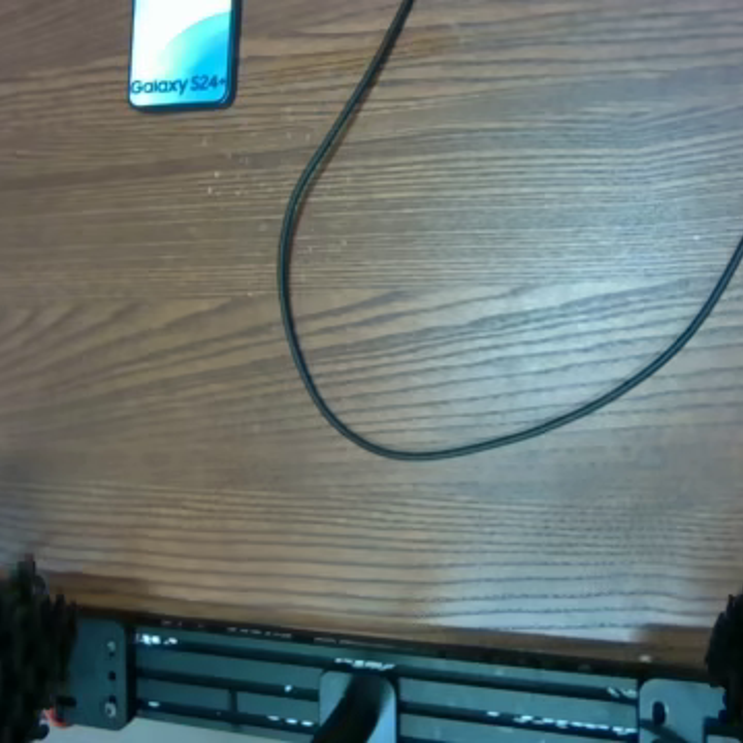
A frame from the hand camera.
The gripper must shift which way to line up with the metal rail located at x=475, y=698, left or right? Pretty sure it's right.
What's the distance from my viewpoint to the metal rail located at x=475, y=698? The metal rail located at x=475, y=698 sits about 36.0 cm away.
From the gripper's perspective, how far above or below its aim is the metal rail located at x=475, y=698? Just 24.0 cm down.
